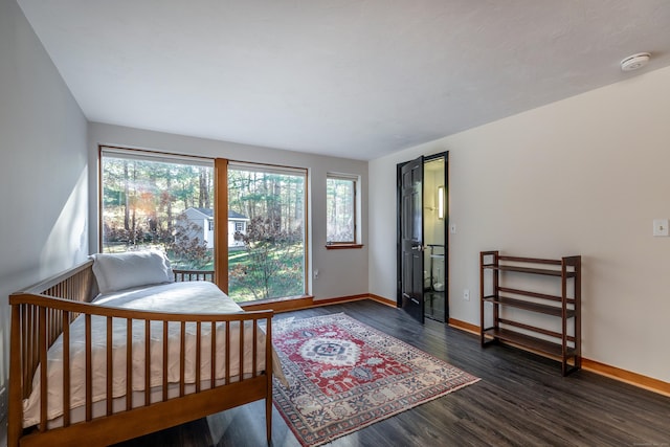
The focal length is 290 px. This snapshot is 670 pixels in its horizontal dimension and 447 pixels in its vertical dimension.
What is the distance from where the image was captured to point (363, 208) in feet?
16.3

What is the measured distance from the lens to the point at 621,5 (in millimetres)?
1467

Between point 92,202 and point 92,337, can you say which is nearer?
point 92,337

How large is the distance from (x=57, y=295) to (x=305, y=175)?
3.20 metres

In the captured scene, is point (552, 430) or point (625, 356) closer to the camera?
point (552, 430)

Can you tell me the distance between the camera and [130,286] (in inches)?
104

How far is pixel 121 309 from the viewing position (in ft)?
4.50

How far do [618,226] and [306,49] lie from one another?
107 inches

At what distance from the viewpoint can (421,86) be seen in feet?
7.62

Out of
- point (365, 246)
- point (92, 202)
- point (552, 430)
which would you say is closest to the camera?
point (552, 430)

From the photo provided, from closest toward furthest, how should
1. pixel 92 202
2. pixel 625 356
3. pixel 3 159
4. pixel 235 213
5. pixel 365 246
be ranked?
pixel 3 159 < pixel 625 356 < pixel 92 202 < pixel 235 213 < pixel 365 246

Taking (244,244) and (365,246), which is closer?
(244,244)

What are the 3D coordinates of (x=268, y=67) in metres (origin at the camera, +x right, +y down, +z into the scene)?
(-0.47, -1.09, 2.04)

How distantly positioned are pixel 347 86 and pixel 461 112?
128 cm

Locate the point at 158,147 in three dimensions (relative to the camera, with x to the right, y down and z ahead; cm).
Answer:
(-207, -90, 342)

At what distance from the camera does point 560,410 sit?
1900 millimetres

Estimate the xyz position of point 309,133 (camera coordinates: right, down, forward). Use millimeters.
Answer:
(-308, -1080, 3492)

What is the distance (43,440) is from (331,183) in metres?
4.04

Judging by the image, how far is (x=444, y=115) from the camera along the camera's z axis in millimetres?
2953

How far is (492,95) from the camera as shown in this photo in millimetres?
2500

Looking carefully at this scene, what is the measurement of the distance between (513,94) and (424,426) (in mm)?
2627

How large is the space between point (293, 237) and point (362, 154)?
1667 millimetres

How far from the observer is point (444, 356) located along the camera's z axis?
2.71 meters
